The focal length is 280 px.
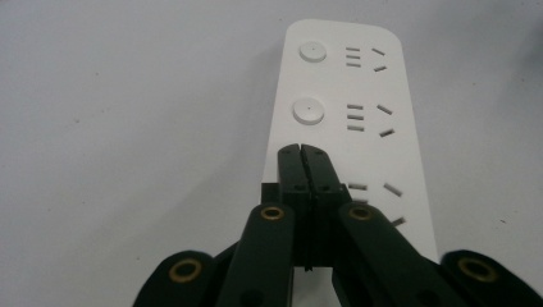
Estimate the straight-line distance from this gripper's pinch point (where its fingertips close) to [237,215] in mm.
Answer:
41

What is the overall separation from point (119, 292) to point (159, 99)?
0.11m

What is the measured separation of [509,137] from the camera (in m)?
0.16

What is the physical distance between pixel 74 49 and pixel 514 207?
283mm

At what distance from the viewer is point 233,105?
6.68 inches

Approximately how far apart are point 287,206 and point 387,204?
0.05m

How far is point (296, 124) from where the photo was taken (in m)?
0.13

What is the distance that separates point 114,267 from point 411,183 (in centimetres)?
13.2

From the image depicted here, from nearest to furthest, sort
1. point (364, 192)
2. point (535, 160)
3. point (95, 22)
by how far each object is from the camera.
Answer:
point (364, 192), point (535, 160), point (95, 22)

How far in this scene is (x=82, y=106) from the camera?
0.17 metres

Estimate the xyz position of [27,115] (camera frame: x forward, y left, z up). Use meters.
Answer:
(0.161, 0.143, 0.022)

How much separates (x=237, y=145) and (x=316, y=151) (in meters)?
0.06

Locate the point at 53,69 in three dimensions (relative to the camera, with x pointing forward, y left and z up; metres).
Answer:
(0.180, 0.143, 0.055)

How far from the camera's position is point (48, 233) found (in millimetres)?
128

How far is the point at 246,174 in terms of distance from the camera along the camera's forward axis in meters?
0.15

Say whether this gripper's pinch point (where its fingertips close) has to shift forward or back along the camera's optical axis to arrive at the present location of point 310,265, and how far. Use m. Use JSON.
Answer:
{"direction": "back", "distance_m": 0.035}

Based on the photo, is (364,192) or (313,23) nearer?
(364,192)

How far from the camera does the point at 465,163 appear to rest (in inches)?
6.07

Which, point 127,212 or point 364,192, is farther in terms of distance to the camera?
point 127,212

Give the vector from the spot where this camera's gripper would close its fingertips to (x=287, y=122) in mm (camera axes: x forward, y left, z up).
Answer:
(13, 2, 22)

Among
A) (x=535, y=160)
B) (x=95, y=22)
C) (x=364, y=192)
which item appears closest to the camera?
(x=364, y=192)

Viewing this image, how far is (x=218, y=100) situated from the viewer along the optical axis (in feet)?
0.56

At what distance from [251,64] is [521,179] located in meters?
0.17

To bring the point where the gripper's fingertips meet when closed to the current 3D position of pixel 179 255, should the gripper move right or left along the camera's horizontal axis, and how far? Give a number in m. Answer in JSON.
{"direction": "left", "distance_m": 0.030}

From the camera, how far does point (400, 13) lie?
0.732 feet

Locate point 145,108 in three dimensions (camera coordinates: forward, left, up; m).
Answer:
(0.167, 0.076, 0.028)

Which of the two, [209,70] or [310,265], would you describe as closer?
[310,265]
